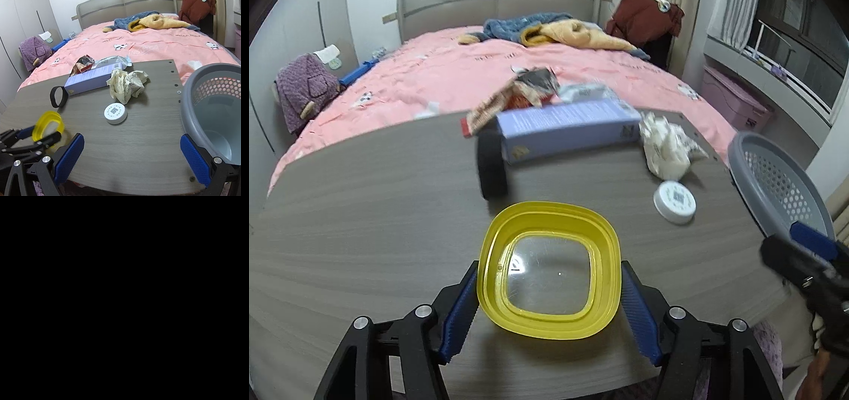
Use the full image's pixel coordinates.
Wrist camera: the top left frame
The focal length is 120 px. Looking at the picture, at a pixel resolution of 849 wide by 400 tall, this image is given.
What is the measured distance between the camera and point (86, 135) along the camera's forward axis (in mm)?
199

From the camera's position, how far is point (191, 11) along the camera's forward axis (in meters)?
1.00

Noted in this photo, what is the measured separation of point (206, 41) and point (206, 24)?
854mm

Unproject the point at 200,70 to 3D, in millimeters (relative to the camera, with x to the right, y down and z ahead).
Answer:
(162, -58, 201)

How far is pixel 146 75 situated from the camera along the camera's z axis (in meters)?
0.25

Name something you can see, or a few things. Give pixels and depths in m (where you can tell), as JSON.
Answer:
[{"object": "crumpled paper wad", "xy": [127, 85], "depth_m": 0.213}, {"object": "lilac box", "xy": [93, 80], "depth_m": 0.272}, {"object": "white round cap", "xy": [115, 113], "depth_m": 0.201}, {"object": "pink bed", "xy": [152, 46], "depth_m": 0.505}, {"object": "black ring", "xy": [59, 97]}, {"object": "grey basket", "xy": [236, 118]}]

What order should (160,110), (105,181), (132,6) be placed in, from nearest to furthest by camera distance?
1. (105,181)
2. (160,110)
3. (132,6)

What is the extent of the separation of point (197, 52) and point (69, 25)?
2735mm

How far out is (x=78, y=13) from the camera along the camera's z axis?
1867 mm

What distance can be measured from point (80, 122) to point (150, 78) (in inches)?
6.93

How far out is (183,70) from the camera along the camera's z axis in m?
0.39

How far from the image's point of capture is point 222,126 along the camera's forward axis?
0.944 feet

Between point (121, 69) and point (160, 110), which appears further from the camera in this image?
point (121, 69)

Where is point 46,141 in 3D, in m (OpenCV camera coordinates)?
(-0.110, 0.062, 0.143)

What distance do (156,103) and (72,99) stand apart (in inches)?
7.90

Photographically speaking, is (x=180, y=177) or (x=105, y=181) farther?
(x=105, y=181)

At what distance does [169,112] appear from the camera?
0.611ft

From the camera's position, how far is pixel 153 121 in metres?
0.18
